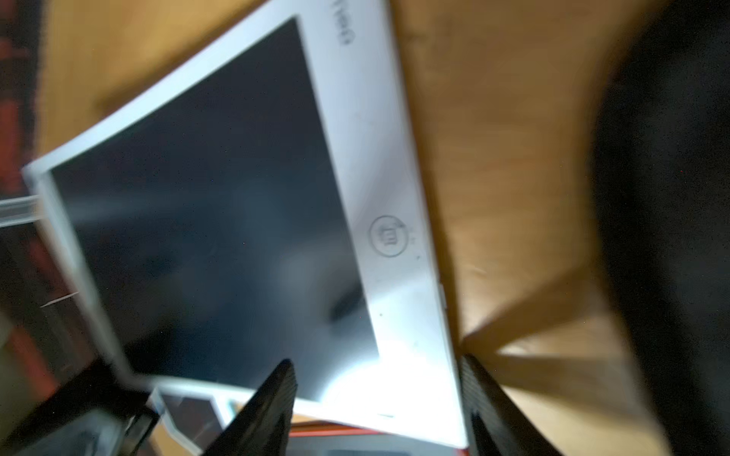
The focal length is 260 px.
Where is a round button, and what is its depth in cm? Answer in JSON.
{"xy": [389, 235], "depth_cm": 8.9}
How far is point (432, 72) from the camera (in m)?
0.074
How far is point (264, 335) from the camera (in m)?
0.127
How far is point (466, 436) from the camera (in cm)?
9.6
